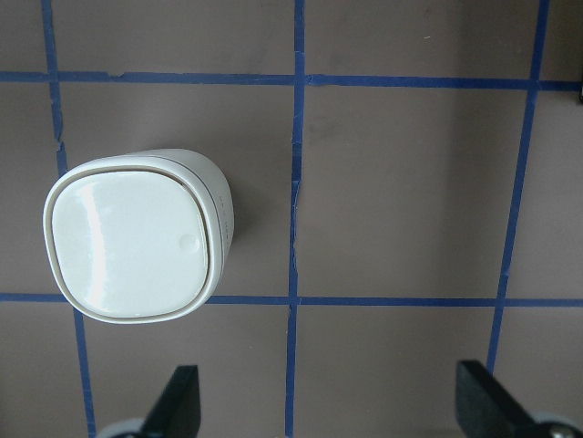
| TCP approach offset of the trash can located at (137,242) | 16.2 cm |
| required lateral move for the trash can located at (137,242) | Left |
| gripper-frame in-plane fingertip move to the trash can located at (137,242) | 13.1 cm to the left, 2.6 cm up |
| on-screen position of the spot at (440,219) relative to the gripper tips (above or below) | Above |
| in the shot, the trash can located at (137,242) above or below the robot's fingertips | Above |
